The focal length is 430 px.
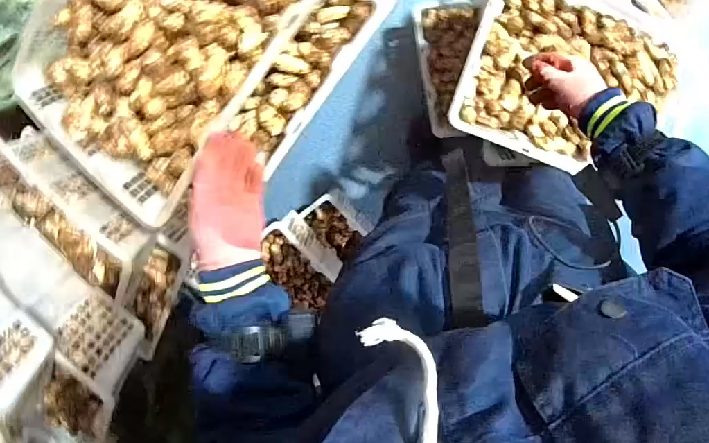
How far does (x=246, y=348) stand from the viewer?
384 mm

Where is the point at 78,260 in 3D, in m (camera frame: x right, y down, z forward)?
(-0.436, 0.066, 0.565)

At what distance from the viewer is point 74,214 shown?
0.556 metres

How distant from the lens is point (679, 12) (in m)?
0.824

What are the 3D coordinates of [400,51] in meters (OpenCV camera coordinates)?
(0.126, -0.490, 1.160)

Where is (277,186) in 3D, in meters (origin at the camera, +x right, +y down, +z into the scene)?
(-0.236, -0.103, 1.283)

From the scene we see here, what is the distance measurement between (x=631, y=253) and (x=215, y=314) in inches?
17.17

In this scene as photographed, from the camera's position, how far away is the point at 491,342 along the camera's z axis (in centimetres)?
22.0

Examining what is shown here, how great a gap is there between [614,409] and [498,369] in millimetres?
66

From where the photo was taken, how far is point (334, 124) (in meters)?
1.223

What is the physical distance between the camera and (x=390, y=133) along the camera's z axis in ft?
4.158

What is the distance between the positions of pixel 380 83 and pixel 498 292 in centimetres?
92.8

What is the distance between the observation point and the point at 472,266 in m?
0.420

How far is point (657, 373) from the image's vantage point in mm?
148

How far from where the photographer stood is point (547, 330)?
20.4 centimetres
